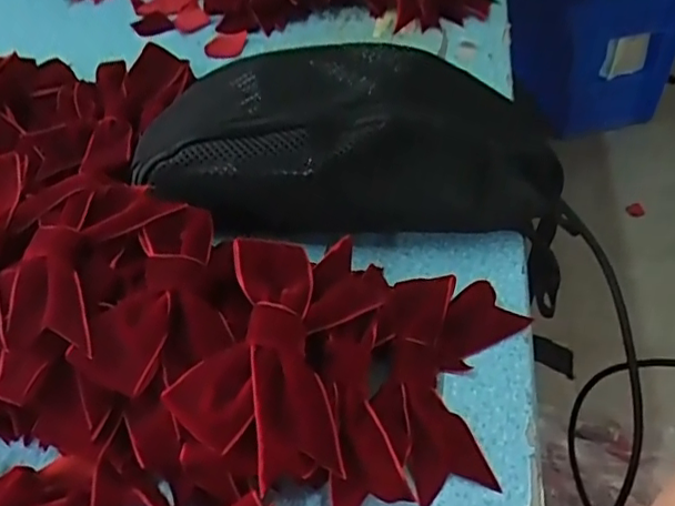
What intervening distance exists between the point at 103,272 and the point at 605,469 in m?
0.73

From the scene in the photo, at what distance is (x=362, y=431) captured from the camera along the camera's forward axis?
1.044ft

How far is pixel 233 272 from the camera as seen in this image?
33.7 centimetres

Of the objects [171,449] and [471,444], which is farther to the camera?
[471,444]

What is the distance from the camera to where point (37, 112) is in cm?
51.0

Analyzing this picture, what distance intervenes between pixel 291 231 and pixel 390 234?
2.53 inches

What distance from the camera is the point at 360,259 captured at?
42.0cm

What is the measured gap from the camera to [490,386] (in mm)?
355

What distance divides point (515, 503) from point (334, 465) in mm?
95

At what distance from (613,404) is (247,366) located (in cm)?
78.6

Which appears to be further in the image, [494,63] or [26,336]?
[494,63]

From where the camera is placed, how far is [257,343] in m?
0.30

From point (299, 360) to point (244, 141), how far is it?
150 millimetres

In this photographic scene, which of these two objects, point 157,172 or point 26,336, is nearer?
point 26,336

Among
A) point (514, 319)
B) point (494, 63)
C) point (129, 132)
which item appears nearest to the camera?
point (514, 319)

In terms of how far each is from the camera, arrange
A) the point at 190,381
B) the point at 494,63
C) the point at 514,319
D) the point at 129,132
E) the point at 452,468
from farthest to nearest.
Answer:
the point at 494,63 > the point at 129,132 > the point at 514,319 > the point at 452,468 > the point at 190,381

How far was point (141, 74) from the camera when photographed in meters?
0.50

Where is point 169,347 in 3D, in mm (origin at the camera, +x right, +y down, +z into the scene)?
(-79, 45, 302)

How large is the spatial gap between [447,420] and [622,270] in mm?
864

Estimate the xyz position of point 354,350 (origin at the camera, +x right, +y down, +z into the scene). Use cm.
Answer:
(0.9, 5.0, 33.2)

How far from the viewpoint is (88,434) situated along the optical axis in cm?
30.4

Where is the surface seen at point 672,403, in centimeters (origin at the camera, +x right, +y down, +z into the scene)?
(48.6, 21.8, 93.4)

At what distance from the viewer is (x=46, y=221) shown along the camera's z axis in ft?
1.14
